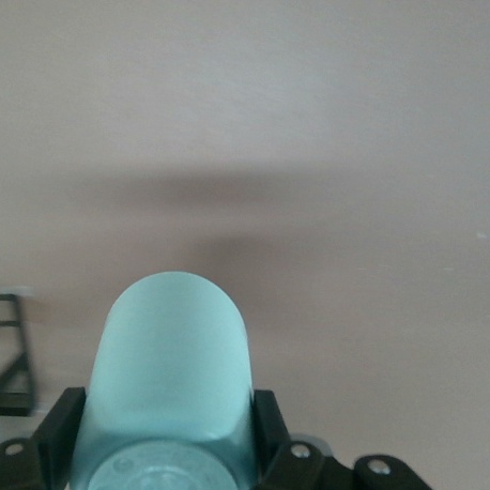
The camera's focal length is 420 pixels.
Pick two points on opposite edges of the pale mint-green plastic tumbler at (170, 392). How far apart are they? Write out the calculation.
Physical span ≈ 5.7 cm
Endpoints: (89, 392), (250, 392)
Span in pixels = 250 − 89 = 161 px
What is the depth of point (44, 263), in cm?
39.2
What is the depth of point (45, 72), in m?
0.343
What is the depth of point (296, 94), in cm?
33.8
